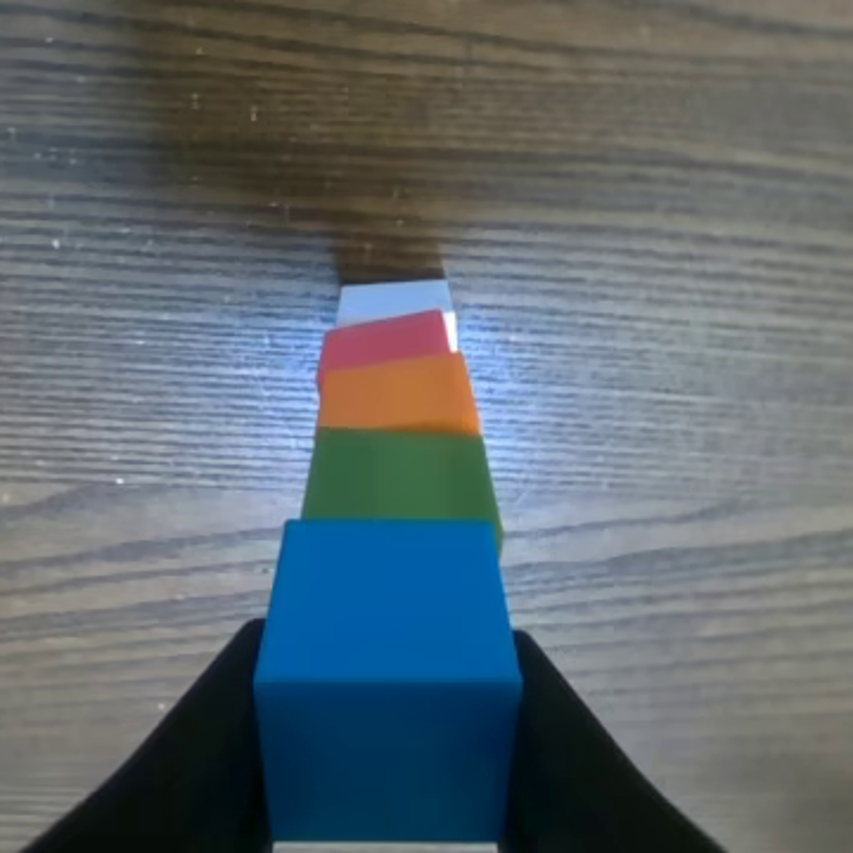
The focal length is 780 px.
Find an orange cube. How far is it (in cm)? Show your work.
Location: (411, 394)
Edge pixels: (323, 394), (472, 394)
Size in the image = 472 - 323 = 149 px
True size: about 2.5 cm
Depth = focal length * true size / size in the image = 780 * 2.5 / 149 = 13.1 cm
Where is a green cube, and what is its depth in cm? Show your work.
Location: (389, 475)
Edge pixels: (311, 466), (494, 491)
Size in the image = sqrt((494 - 311)^2 + (491 - 466)^2) = 185 px
True size: about 2.6 cm
Depth = focal length * true size / size in the image = 780 * 2.6 / 185 = 11.0 cm
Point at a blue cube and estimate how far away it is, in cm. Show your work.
Location: (389, 683)
Edge pixels: (254, 680), (520, 680)
Size in the image = 520 - 254 = 266 px
True size: about 2.6 cm
Depth = focal length * true size / size in the image = 780 * 2.6 / 266 = 7.6 cm
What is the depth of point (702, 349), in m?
0.197
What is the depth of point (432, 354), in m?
0.142
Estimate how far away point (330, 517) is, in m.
0.102
